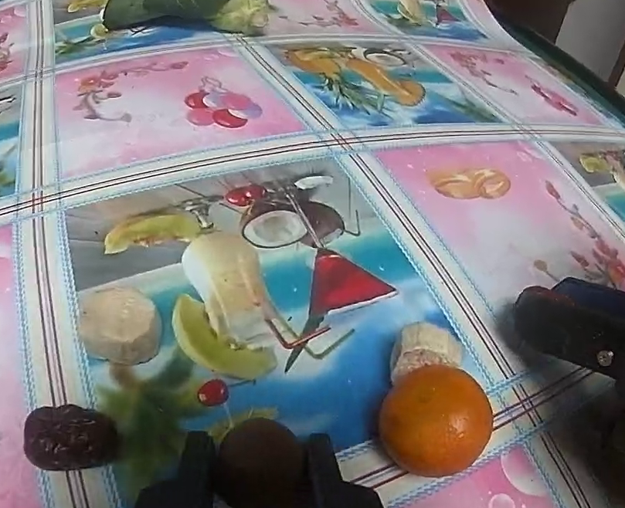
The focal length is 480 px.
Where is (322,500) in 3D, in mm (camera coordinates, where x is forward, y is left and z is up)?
(88, -3, -50)

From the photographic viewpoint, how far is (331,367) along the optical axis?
5.80 inches

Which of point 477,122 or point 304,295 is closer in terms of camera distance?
point 304,295

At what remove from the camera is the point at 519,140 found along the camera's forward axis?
0.929 feet

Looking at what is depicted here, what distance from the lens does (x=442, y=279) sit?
18.3 centimetres

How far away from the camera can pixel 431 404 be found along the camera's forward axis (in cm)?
11.6

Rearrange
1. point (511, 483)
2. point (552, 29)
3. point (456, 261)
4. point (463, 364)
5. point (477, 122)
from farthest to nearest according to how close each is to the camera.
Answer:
point (552, 29) > point (477, 122) > point (456, 261) > point (463, 364) > point (511, 483)

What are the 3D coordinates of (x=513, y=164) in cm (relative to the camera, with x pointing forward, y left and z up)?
(25.9, -11.7, 5.5)

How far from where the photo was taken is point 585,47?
1.33 m

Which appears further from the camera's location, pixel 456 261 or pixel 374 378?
pixel 456 261

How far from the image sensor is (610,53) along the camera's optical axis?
1239 mm

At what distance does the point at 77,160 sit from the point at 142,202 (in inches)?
1.92

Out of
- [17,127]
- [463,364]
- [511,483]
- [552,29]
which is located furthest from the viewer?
[552,29]

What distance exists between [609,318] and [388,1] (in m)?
0.42

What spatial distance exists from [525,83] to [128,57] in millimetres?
318

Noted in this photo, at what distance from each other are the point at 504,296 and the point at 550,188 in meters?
0.11

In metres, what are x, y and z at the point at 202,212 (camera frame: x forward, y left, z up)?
(0.187, 0.043, 0.017)

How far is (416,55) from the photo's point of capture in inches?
14.06

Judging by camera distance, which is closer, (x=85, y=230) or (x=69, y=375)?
(x=69, y=375)

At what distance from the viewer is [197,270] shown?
0.17 meters

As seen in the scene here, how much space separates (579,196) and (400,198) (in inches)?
5.04

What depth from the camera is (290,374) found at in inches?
5.65

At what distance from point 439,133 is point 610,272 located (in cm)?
12.2
